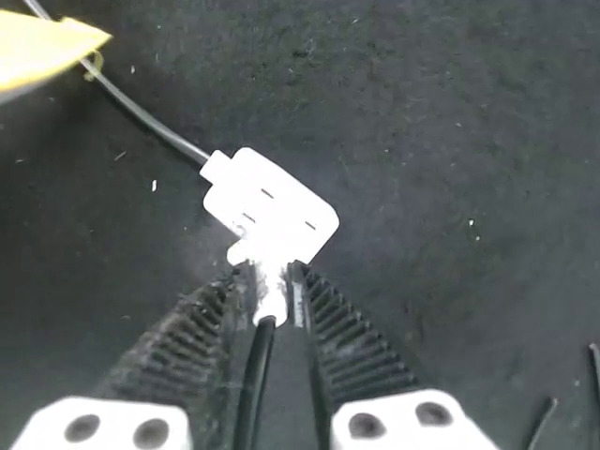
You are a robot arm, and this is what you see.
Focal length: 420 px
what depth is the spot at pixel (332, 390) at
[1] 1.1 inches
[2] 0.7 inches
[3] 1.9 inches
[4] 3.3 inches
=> 4
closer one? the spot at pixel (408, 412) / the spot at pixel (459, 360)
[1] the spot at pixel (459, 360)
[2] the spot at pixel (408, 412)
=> 2
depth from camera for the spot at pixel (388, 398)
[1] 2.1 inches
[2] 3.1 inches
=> 2
